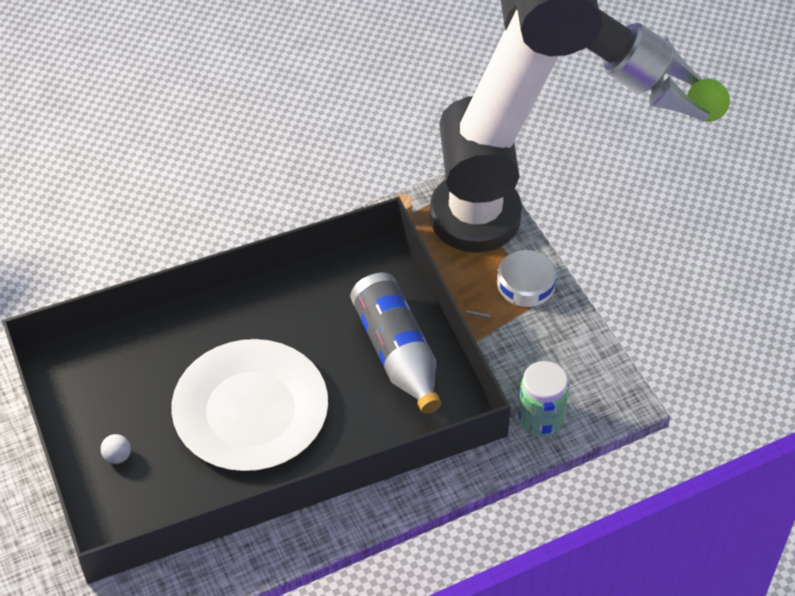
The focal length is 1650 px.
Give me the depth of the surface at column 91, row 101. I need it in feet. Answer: 12.7
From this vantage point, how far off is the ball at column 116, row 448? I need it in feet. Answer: 7.3
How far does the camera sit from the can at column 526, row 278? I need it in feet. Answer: 7.9
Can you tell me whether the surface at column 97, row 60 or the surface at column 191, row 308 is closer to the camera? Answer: surface at column 191, row 308
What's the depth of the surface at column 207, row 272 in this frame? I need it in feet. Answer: 7.9
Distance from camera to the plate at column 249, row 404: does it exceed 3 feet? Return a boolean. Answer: True
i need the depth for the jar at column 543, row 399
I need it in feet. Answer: 7.2
